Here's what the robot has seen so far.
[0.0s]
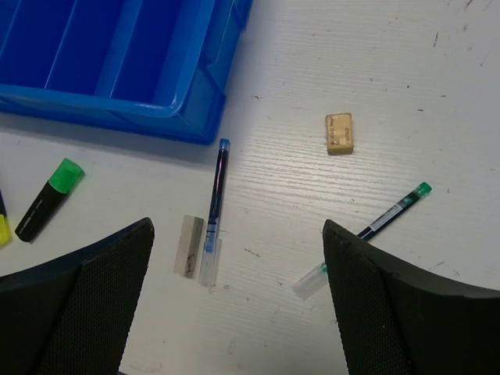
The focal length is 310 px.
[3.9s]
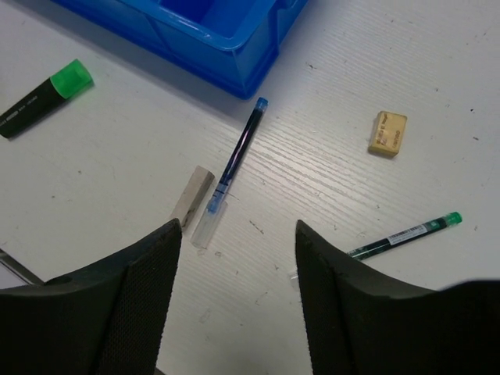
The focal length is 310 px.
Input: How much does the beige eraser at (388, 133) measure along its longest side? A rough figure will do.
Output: About 36 millimeters.
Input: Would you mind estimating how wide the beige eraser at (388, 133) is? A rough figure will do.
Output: roughly 24 millimeters
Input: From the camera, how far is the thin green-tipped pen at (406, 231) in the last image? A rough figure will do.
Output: Close to 240 millimeters.
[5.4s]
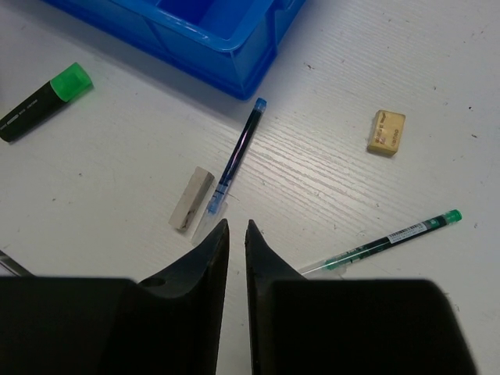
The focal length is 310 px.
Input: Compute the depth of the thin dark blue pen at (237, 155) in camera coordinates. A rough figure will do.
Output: It's roughly 270 millimeters from the lens.
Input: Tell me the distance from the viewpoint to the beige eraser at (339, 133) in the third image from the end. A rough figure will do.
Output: Approximately 270 millimeters.
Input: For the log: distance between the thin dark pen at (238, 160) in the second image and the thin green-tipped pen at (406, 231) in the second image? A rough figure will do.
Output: 149 millimeters or so.
